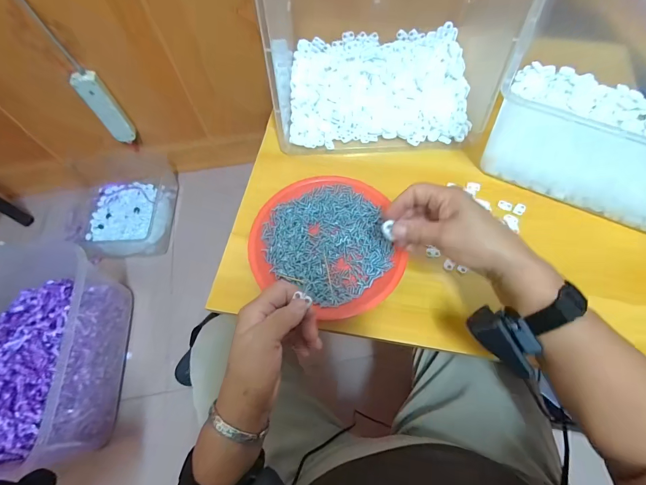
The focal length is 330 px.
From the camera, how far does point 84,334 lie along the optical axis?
803 millimetres

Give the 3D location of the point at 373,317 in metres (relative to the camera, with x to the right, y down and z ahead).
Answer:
(0.063, 0.092, 0.403)

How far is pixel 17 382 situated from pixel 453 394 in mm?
890

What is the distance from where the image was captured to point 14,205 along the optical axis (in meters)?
1.088

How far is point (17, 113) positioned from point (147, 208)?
0.387 m

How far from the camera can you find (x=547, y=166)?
458mm

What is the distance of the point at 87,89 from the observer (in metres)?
0.793

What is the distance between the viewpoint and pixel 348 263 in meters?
0.421

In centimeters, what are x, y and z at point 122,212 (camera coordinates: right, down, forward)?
(-64.9, -9.8, 108.5)

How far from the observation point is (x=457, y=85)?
496mm

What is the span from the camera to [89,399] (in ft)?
2.509

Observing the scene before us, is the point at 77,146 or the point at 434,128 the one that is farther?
the point at 77,146

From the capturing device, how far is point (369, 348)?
851 mm

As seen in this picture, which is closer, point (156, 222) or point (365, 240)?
point (365, 240)

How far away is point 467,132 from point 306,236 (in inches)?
11.52

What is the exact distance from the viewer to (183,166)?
3.541 ft

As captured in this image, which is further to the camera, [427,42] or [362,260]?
[427,42]

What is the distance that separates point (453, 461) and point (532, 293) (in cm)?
18.8

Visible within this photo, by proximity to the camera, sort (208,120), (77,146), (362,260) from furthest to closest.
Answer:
(77,146) → (208,120) → (362,260)

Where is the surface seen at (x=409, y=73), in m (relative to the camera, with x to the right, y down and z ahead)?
(0.133, -0.260, 0.509)

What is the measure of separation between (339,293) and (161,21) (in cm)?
70.9

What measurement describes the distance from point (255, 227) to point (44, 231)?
0.929m

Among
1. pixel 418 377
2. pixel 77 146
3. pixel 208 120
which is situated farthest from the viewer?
pixel 77 146
